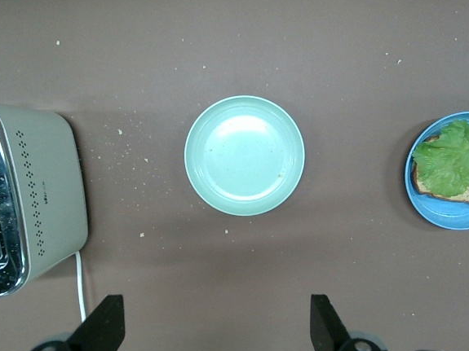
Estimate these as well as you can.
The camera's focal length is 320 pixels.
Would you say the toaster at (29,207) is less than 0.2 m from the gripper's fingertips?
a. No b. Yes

a

